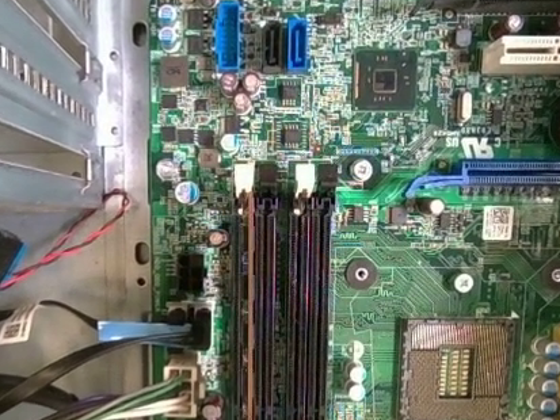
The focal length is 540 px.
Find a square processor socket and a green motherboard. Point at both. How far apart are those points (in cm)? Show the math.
Square processor socket: pixel (457, 362), depth ~ 20.8 cm
Green motherboard: pixel (396, 152), depth ~ 19.9 cm
Difference in the image plane ~ 8.4 cm
Depth difference = 20.8 - 19.9 = 0.9 cm
Total distance = sqrt(difference in the image plane**2 + depth difference**2) = sqrt(8.4**2 + 0.9**2) = 8.4 cm
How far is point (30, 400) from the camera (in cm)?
19.4
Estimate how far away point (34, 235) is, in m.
0.216
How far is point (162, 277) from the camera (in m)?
0.207
